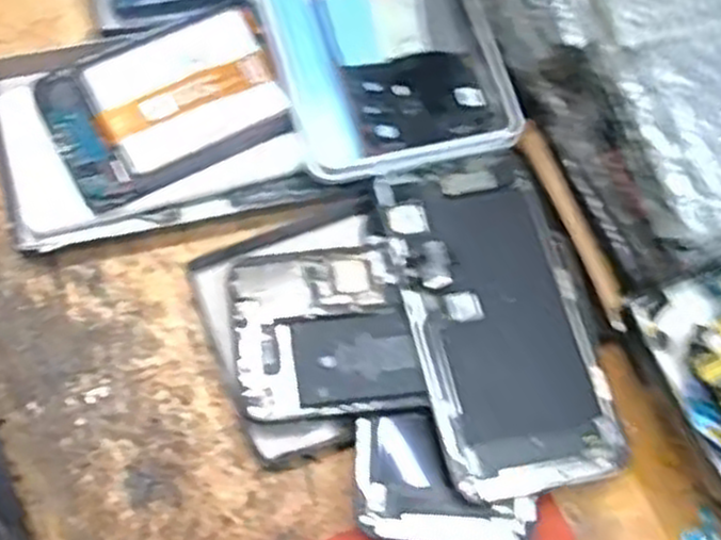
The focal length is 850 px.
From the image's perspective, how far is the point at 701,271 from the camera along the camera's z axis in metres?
0.381

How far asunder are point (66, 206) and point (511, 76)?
218mm

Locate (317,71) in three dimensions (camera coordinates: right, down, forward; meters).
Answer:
(-0.022, -0.092, 0.398)

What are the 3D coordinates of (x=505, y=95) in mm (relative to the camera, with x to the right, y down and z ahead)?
(66, -82, 414)

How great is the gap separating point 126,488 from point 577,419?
0.192m

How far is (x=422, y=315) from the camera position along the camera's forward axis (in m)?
0.376

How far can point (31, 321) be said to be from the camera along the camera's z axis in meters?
0.365

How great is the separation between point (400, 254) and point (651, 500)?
0.156 metres

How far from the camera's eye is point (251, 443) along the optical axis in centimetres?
36.7

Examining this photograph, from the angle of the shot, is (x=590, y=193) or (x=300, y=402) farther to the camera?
(x=590, y=193)

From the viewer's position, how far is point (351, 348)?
37.1 centimetres

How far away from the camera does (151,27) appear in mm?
402

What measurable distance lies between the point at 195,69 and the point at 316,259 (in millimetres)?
105

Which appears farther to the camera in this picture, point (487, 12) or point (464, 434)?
point (487, 12)

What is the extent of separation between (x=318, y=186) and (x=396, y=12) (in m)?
0.093

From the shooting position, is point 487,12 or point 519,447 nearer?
point 519,447

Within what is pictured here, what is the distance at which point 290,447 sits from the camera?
1.207 ft

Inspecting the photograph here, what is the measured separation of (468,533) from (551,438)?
0.171 feet

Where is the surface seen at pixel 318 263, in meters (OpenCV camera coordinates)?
(-0.020, -0.002, 0.384)

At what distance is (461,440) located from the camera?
35.7 cm

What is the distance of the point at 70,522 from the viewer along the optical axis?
34.3 centimetres
